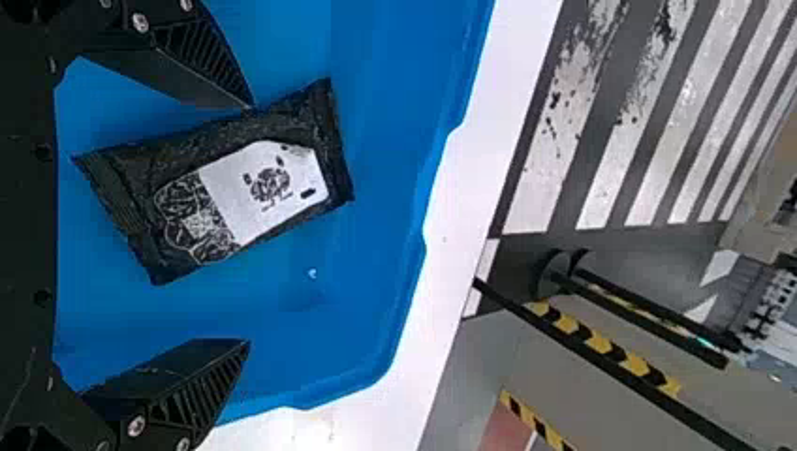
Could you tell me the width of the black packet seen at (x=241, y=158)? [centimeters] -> Around 7.4 centimeters
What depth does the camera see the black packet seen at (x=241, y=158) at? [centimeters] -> Around 22.4 centimeters
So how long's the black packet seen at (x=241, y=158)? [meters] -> Around 0.135 meters
